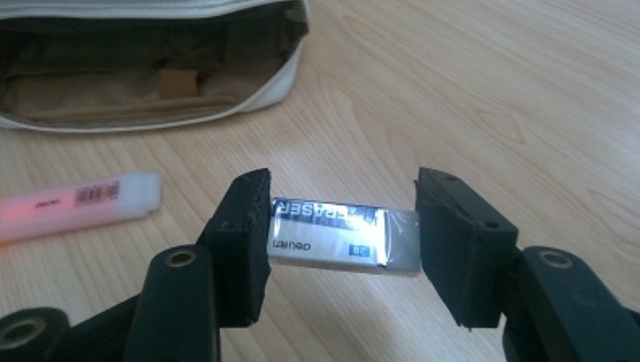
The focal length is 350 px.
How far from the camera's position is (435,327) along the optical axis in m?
0.151

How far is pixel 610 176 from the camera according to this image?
7.18 inches

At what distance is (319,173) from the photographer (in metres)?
0.194

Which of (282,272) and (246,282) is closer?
(246,282)

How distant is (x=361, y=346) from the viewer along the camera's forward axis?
0.149m

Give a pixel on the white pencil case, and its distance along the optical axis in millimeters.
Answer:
(131, 62), 243 millimeters

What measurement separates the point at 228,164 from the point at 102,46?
0.148 metres

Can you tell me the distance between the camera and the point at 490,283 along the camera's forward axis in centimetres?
7.2

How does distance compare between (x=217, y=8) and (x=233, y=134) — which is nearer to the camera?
(x=217, y=8)

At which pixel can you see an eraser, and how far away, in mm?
[343, 235], 84 mm

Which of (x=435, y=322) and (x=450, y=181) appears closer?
(x=450, y=181)

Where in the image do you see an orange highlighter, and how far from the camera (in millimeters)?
(58, 206), 176 millimeters

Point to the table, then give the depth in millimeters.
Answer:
[487, 86], 219 millimeters

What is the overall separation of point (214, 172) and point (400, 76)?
0.432ft

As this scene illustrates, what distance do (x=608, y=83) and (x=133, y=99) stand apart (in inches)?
11.75

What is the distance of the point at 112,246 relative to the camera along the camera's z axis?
18.0 centimetres

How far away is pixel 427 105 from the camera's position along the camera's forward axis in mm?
214

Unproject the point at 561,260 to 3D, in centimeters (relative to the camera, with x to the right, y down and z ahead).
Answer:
(4.5, 1.5, 6.6)

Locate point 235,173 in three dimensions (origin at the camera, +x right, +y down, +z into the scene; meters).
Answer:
(-0.048, -0.004, 0.197)

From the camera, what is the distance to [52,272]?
0.571ft

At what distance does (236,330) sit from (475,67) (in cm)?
20.9
